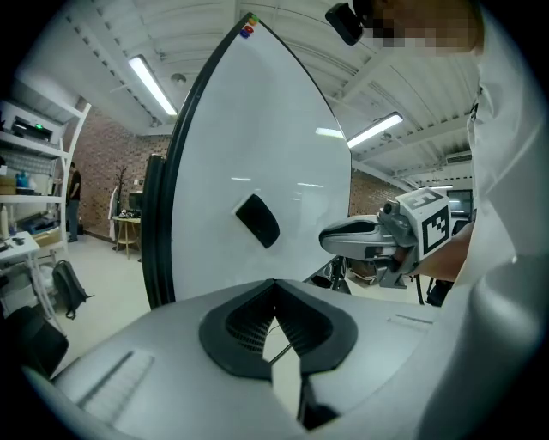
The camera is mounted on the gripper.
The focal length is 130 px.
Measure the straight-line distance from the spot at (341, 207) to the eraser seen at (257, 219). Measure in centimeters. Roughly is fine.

roughly 77 cm

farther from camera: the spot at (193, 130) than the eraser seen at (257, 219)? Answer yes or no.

No.

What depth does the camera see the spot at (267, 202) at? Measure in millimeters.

I'd estimate 299 mm.

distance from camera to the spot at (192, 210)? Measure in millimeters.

179 mm.

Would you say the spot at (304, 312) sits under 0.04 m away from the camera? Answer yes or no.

No.

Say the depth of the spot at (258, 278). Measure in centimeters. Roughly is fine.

30 cm from the camera.

